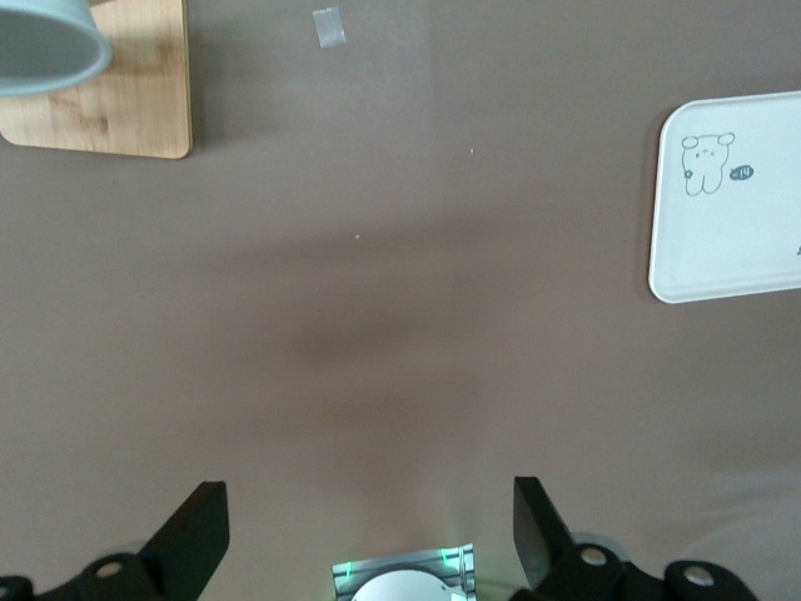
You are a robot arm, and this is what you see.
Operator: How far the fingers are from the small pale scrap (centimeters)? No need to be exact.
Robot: 43
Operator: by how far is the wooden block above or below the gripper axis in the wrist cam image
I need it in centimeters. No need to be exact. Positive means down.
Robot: -22
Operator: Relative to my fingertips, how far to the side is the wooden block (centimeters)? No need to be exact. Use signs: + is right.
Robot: -24
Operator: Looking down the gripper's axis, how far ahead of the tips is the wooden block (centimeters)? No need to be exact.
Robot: 29
